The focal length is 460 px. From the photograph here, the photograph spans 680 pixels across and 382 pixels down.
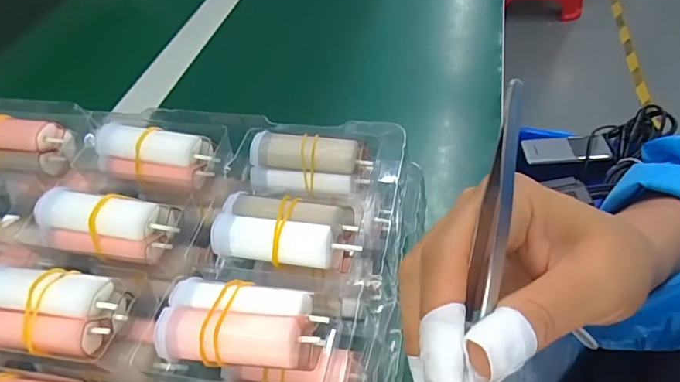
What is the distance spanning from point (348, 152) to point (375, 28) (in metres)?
1.10

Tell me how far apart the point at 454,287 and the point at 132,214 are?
178 millimetres

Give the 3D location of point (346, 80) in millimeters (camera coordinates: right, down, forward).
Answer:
(26, -337, 1405)

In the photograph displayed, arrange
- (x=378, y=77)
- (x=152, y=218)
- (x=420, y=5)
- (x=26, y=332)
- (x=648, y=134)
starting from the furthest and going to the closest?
(x=378, y=77) → (x=420, y=5) → (x=648, y=134) → (x=152, y=218) → (x=26, y=332)

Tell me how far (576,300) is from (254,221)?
15.2cm

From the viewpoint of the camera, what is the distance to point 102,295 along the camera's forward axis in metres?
0.23

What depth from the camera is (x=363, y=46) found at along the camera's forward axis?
1317 millimetres

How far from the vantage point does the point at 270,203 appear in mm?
244

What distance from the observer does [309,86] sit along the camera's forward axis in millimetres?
1366

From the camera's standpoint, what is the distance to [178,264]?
273 mm

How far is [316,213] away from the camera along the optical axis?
0.23 meters

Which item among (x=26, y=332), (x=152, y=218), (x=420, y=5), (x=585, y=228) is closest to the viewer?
(x=585, y=228)

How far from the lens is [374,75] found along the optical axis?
4.639 ft

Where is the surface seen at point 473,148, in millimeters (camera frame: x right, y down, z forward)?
(101, -33, 341)

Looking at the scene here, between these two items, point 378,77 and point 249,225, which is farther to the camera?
point 378,77

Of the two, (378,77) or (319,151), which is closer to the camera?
(319,151)

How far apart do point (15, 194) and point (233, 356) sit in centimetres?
22.1

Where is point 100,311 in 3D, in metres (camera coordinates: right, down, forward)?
(-0.108, 0.055, 0.224)

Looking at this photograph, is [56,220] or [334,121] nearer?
[56,220]

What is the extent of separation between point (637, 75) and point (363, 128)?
166.6 cm

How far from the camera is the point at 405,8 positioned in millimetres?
1215

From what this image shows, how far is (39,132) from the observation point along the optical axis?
302 mm
